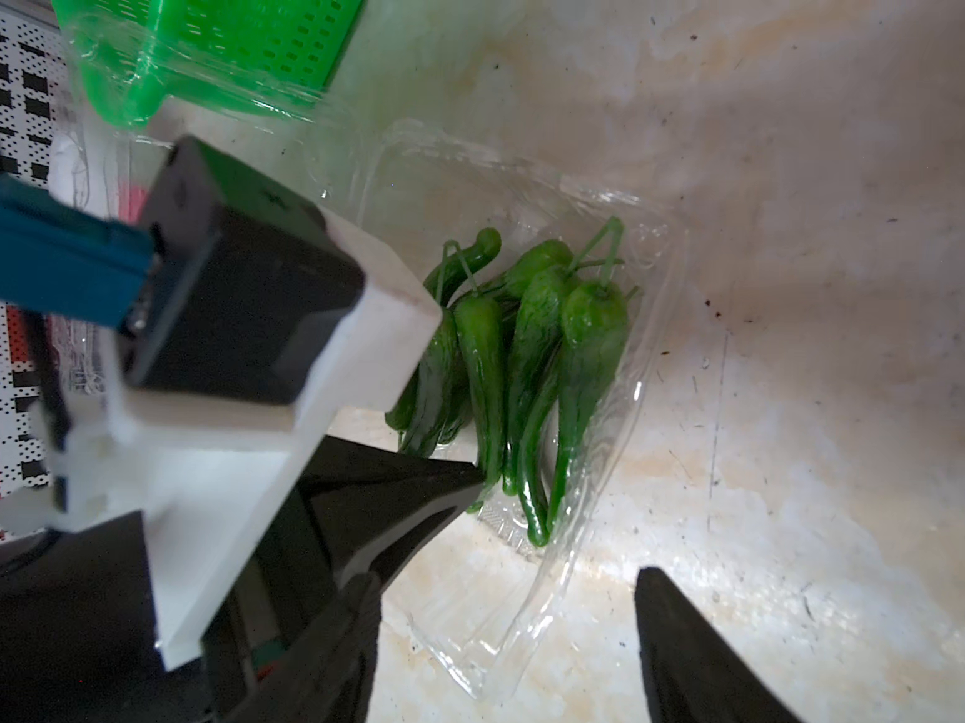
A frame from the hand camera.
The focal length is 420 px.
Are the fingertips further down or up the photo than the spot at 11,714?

In the photo, the fingertips appear further up.

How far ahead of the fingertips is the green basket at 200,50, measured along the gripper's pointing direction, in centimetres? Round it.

About 18 cm, forward only.

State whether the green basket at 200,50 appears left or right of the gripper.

Looks like left.

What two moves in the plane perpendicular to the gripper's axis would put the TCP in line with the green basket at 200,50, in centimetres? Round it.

You'd move 15 cm left and 13 cm up.

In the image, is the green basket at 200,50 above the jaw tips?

Yes.

